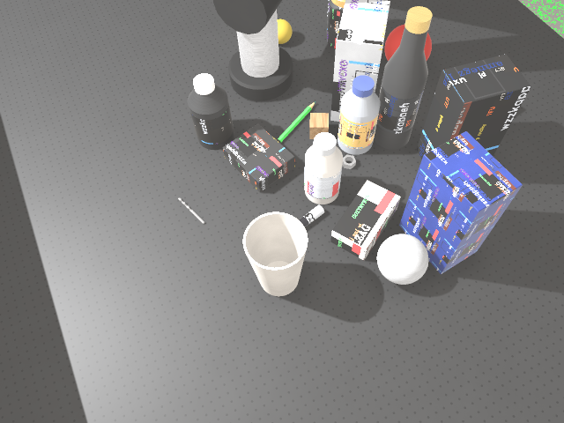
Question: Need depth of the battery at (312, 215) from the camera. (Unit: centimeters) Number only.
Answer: 72.3

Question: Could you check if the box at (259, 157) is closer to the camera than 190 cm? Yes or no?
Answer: yes

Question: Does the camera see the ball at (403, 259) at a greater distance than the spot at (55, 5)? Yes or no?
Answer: no

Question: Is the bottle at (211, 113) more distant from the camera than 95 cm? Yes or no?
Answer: no

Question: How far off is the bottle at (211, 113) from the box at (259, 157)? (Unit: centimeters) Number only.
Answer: 9.7

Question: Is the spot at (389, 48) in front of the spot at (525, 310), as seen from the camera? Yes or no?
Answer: no

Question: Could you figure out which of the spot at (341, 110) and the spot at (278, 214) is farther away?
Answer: spot at (341, 110)

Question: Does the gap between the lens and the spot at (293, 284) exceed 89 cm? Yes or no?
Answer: no

